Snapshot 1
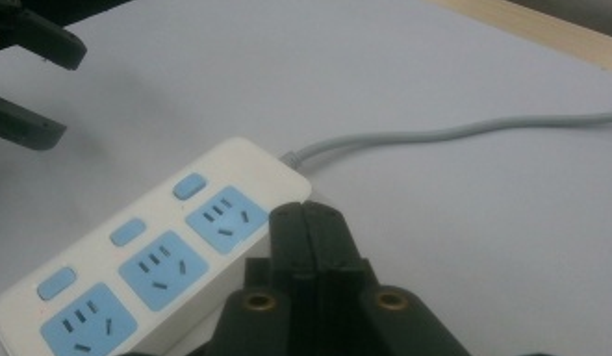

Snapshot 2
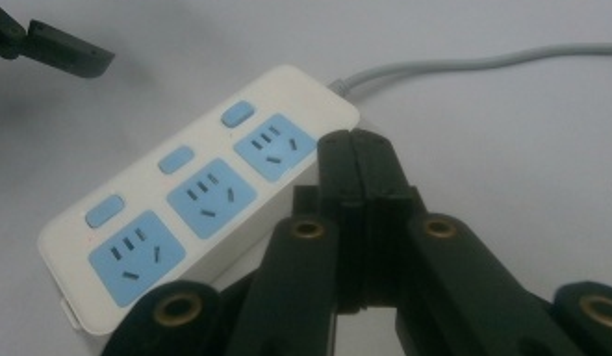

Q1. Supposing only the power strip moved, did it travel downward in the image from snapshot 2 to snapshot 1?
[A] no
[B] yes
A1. B

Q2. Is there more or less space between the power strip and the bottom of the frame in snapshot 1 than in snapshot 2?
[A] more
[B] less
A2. B

